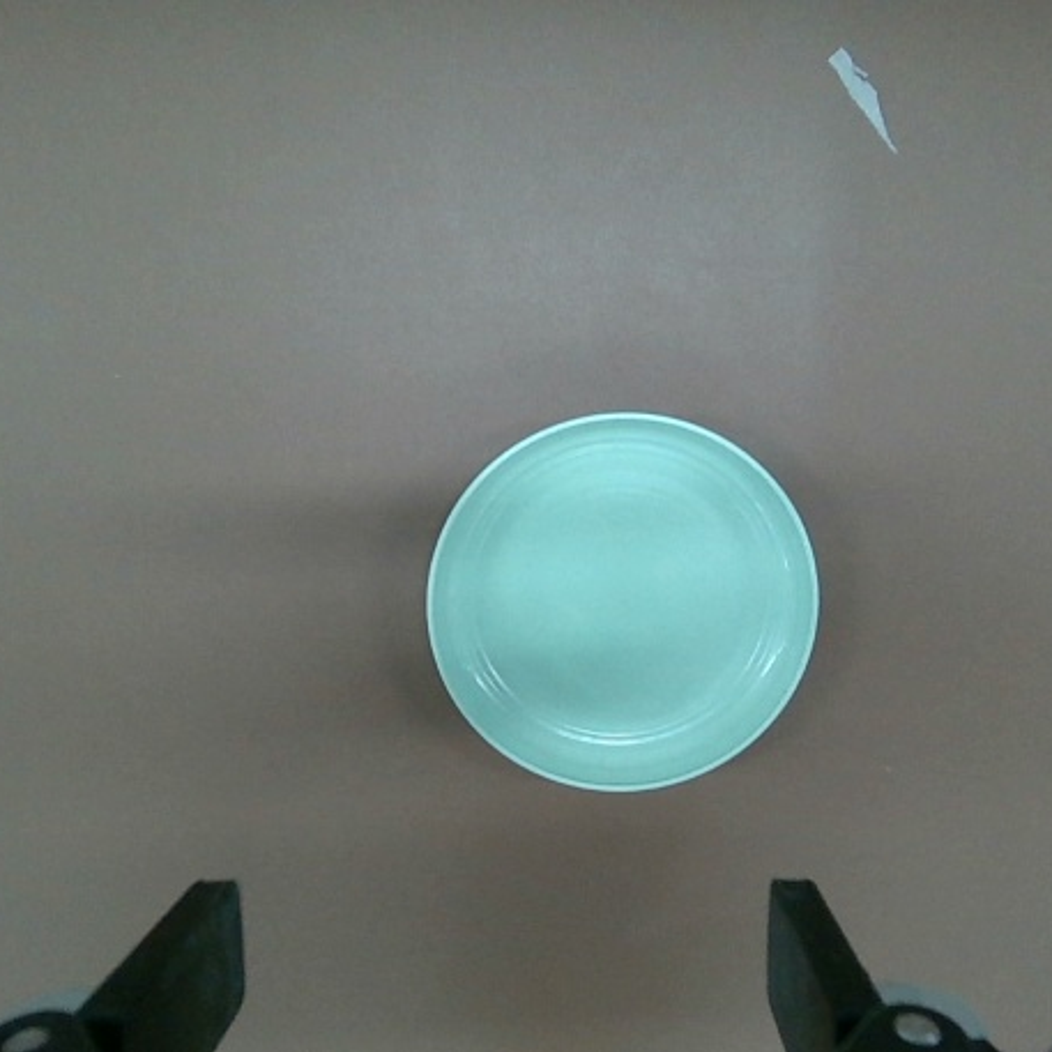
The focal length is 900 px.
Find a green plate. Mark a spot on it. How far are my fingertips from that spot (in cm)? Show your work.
Where the fingertips would meet: pixel (508, 899), depth ~ 16.4 cm
Green plate: pixel (627, 576), depth ~ 46.7 cm
Forward = object depth - fingertip depth = 46.7 - 16.4 = 30.3 cm
Right of the fingertips ~ 4.3 cm
Down from the fingertips ~ -5.5 cm
Straight-line distance = sqrt(forward**2 + right**2 + down**2) = sqrt(30.3**2 + 4.3**2 + (-5.5)**2) = 31.1 cm
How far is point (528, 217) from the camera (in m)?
0.431
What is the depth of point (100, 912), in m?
0.505
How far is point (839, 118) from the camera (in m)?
0.425
